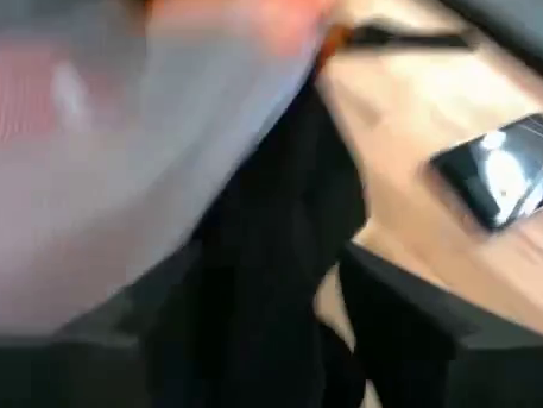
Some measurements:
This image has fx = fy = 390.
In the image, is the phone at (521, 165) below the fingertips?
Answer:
No.
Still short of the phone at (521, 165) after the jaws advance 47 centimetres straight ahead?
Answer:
No.
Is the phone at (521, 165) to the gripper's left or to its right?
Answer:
Right for the phone at (521, 165).
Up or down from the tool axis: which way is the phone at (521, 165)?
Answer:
You'd move down.
